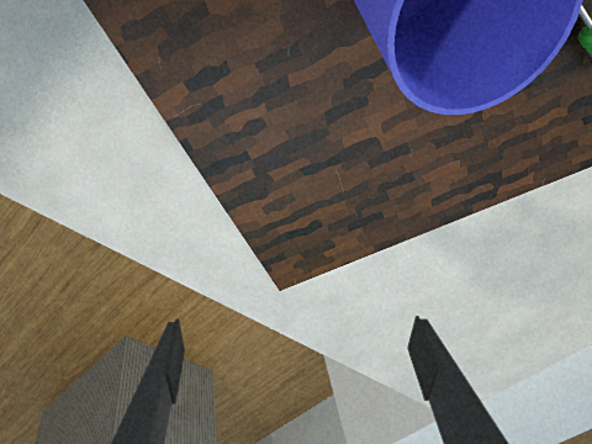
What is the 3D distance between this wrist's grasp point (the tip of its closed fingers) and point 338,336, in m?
0.38

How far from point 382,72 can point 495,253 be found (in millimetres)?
249

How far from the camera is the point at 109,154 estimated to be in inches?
12.91

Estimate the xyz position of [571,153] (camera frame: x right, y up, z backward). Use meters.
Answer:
(0.237, 0.059, -0.407)

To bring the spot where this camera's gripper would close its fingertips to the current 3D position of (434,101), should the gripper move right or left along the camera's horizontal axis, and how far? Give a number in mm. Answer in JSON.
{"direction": "right", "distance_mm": 69}

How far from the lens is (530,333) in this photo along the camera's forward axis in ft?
1.93

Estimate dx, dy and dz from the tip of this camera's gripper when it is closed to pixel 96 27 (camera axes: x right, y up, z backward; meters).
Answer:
(-0.124, 0.160, -0.116)

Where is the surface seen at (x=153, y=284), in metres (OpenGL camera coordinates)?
(-0.509, -0.223, -1.574)

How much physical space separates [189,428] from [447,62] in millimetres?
1727

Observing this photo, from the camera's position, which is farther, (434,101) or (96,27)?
(96,27)

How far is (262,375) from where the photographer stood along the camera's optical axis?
2.06 metres

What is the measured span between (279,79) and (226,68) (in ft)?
0.12

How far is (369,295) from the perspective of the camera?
486 mm

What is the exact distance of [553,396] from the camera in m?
1.43

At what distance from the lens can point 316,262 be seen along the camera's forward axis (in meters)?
0.44

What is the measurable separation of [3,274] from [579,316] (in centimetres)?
156.5

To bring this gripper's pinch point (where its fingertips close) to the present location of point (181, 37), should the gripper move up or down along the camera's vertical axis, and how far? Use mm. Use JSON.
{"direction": "up", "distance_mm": 157}

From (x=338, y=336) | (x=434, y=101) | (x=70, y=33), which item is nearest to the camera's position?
(x=434, y=101)

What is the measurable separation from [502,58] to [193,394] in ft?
5.95

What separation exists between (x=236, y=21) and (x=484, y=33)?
146 mm

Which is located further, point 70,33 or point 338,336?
point 338,336

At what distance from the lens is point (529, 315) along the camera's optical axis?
561mm

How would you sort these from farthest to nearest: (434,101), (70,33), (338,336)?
(338,336) → (70,33) → (434,101)

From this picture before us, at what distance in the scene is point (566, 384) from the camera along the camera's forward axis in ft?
4.56

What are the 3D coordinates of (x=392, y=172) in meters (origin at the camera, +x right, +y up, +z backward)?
(0.081, 0.042, -0.385)

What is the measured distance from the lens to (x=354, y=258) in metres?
0.44

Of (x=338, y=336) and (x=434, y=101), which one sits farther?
(x=338, y=336)
